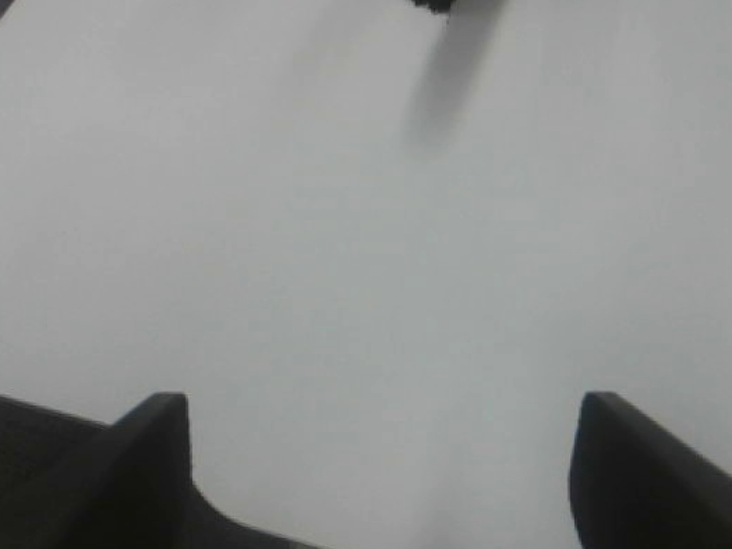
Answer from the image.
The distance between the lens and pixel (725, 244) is 377 millimeters.
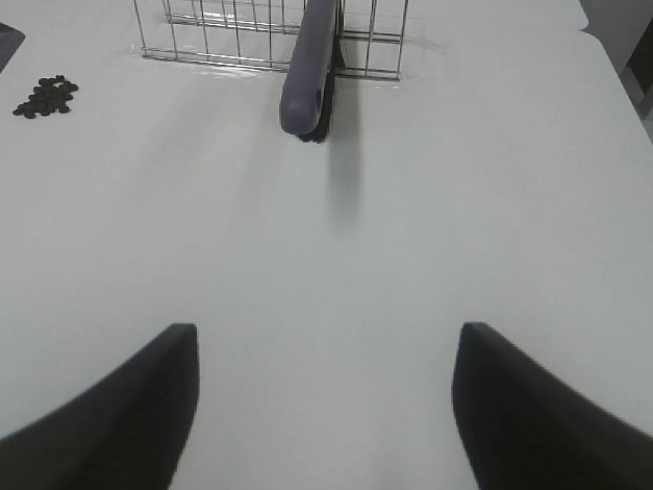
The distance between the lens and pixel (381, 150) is 507 millimeters.
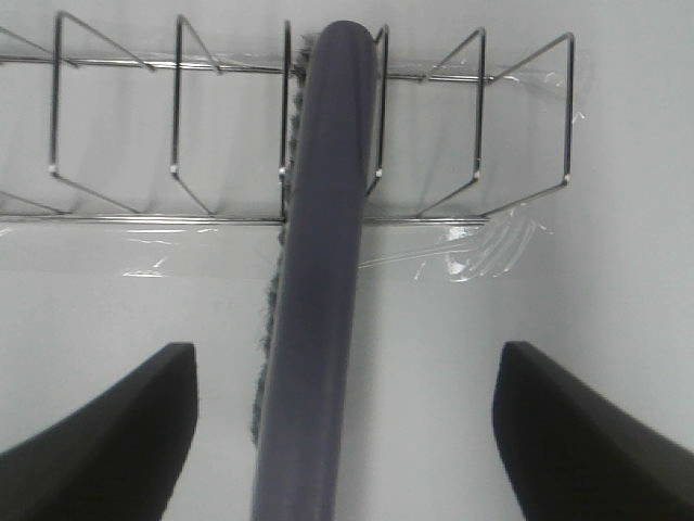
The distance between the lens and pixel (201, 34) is 303 millimeters.
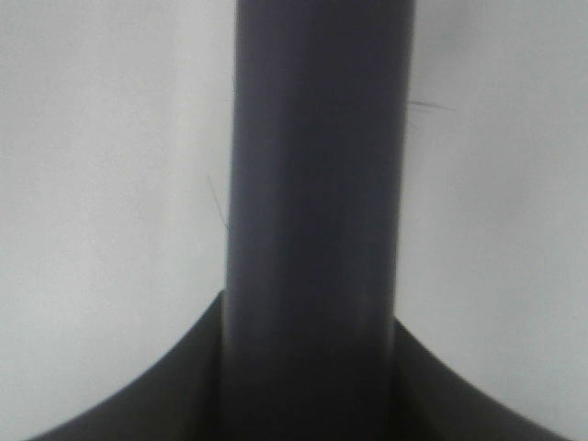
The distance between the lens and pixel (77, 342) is 247 millimeters.
